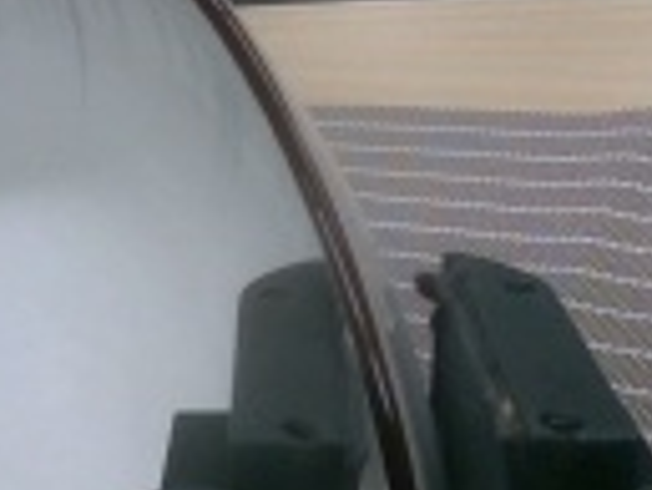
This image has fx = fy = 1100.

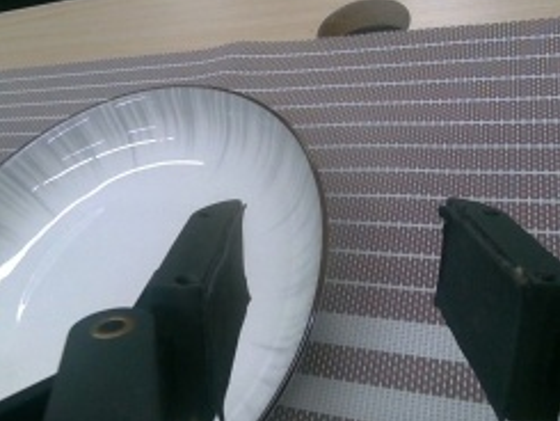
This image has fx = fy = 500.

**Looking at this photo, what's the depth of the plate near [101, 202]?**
24.1 centimeters.

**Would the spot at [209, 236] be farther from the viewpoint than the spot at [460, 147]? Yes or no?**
No.

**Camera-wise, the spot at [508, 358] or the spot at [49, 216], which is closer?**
The spot at [508, 358].

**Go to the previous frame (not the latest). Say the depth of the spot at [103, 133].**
13.8 centimeters.

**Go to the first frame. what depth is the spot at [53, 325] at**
15.6 centimeters.

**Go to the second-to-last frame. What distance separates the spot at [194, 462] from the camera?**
7.4 centimeters.

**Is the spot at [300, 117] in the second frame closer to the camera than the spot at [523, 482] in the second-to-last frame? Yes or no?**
No.

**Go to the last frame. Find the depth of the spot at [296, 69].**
26.4 centimeters.

